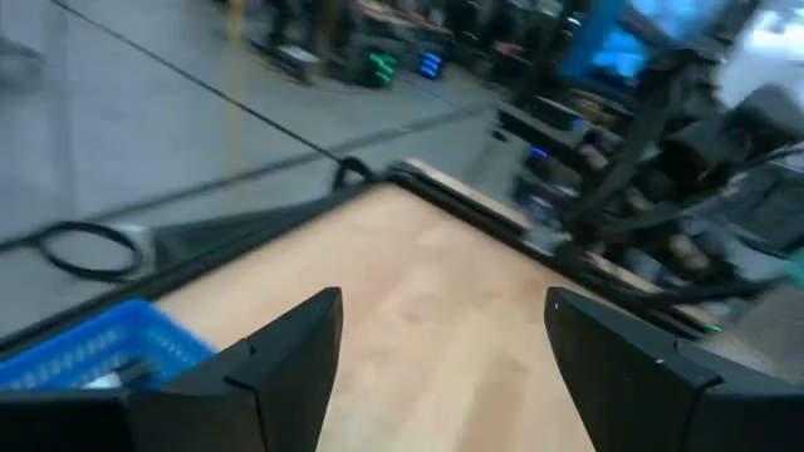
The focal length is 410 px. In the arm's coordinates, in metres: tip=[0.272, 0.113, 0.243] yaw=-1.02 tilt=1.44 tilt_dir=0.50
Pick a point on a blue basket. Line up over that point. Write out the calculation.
Blue basket: pixel (132, 332)
Where the gripper would land: below the picture
Offset right in the picture ≈ -0.154 m
Offset up in the picture ≈ 0.144 m
Picture right, in the arm's axes = (cos(yaw), sin(yaw)) = (cos(-1.02), sin(-1.02)) = (0.523, -0.852)
Picture up, in the arm's axes = (-sin(yaw), cos(yaw)) = (0.852, 0.523)
Move = offset right * picture right + offset up * picture up = -0.154 * (0.523, -0.852) + 0.144 * (0.852, 0.523) = (0.042, 0.207) m
Target = tip + move = (0.272, 0.113) + (0.042, 0.207) = (0.314, 0.320) m
Distance to move = sqrt(0.042^2 + 0.207^2) = 0.211 m
Lined up before the move (within 0.02 m)? 0.211 >= 0.02, so no
